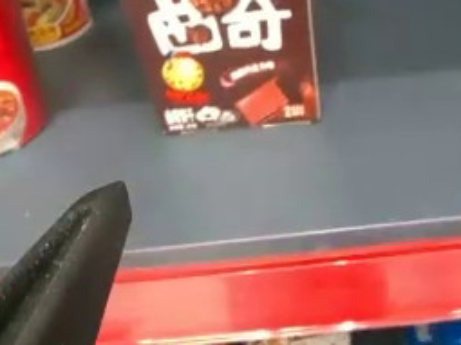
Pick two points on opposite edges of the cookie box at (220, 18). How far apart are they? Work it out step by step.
True size ~ 8.2 cm
Edge pixels: (128, 19), (311, 18)
Apparent size = sqrt((311 - 128)**2 + (19 - 18)**2) = 183 px
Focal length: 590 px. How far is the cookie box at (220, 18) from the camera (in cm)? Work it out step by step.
Distance from the camera = focal length * true size / apparent size = 590 * 8.2 / 183 = 26.4 cm
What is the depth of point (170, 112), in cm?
29.9
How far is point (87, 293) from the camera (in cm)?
10.5
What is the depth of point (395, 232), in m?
0.25
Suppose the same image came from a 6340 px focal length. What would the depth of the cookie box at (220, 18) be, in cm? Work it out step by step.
Distance from the camera = focal length * true size / apparent size = 6340 * 8.2 / 183 = 284.1 cm
